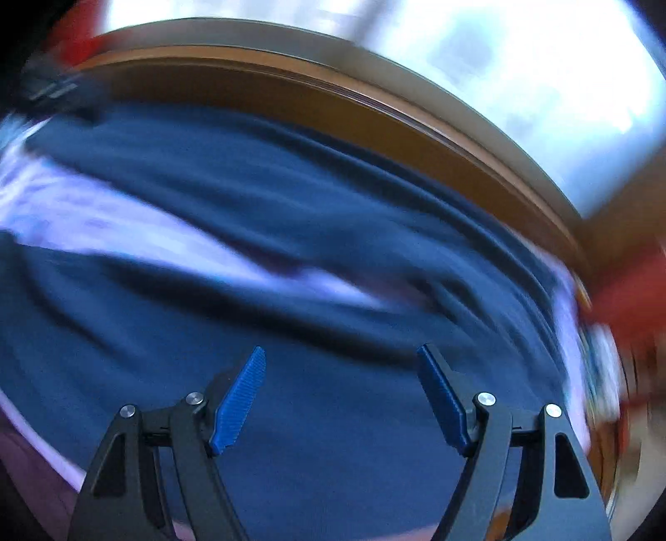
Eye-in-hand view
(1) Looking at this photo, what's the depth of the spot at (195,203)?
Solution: That's 169 millimeters.
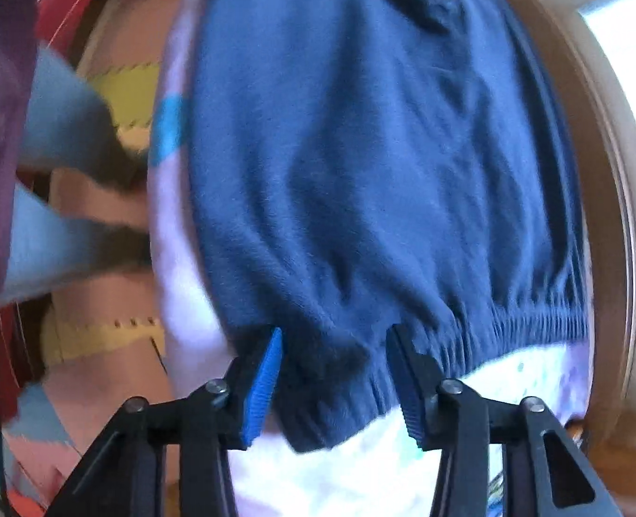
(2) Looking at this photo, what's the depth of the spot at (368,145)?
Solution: That's 135 millimeters.
